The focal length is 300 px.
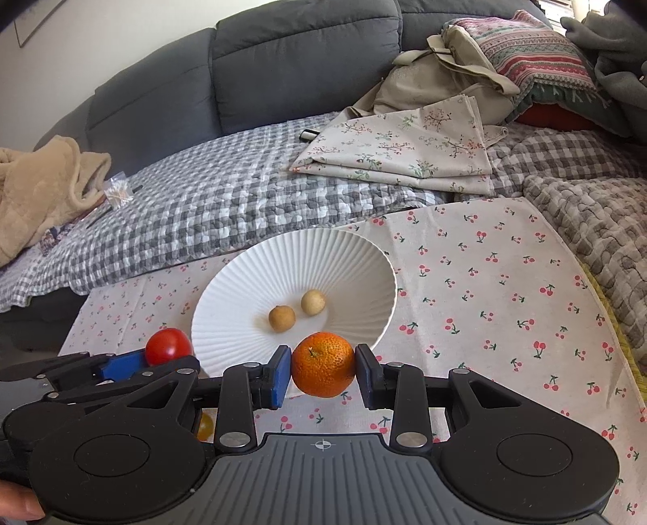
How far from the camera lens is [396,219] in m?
0.373

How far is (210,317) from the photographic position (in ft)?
1.030

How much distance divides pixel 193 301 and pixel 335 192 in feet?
0.826

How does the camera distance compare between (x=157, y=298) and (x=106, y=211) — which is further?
(x=106, y=211)

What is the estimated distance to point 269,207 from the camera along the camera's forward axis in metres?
0.434

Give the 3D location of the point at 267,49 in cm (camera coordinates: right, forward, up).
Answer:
(-16.7, 68.3, 67.6)

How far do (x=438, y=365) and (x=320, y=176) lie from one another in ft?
1.063

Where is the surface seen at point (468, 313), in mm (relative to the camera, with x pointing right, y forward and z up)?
(143, 276, -34)

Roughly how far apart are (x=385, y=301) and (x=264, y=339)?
0.430 ft

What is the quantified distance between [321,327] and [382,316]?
7.5 centimetres

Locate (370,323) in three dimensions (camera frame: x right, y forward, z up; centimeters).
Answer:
(4.0, 26.1, -3.8)

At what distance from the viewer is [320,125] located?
67.9cm

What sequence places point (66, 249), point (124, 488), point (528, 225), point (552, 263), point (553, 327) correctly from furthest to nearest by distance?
1. point (66, 249)
2. point (528, 225)
3. point (552, 263)
4. point (553, 327)
5. point (124, 488)

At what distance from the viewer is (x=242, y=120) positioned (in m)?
0.788

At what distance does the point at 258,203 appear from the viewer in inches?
17.41

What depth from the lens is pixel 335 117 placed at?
0.701m

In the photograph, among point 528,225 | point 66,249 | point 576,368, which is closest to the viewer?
point 576,368

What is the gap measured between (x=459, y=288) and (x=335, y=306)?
134 millimetres

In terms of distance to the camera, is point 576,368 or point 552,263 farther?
point 552,263

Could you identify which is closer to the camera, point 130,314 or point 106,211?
point 130,314

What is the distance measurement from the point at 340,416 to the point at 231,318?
0.526 ft

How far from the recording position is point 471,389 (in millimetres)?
74

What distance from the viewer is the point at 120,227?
498mm
